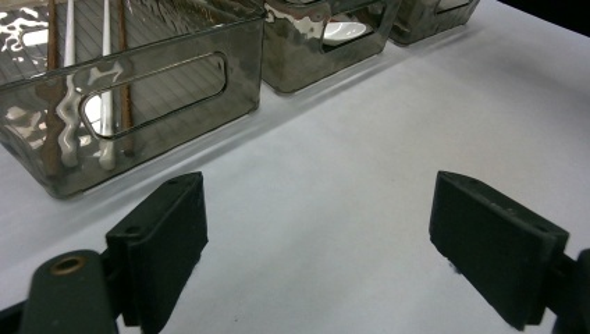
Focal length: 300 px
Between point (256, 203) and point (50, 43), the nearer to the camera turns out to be point (256, 203).
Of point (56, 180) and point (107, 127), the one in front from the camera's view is point (56, 180).
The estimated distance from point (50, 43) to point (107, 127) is 0.135 m.
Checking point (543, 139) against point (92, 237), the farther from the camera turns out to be point (543, 139).
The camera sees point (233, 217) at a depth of 0.181 m.
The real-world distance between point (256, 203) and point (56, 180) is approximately 0.109 m.
